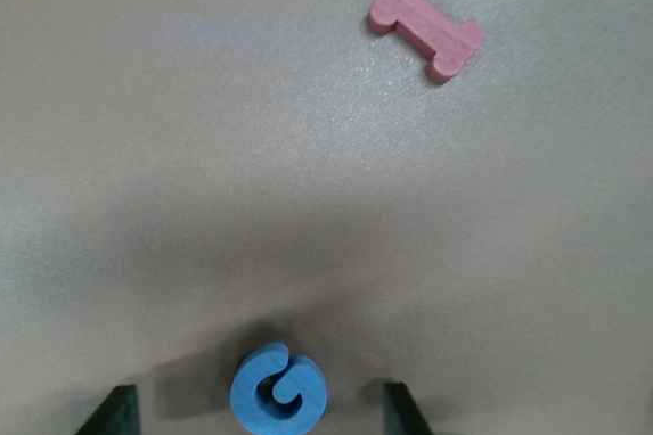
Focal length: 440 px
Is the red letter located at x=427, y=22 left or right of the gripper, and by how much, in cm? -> 5.0 to the right
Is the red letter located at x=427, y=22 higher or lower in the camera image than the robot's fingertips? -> higher
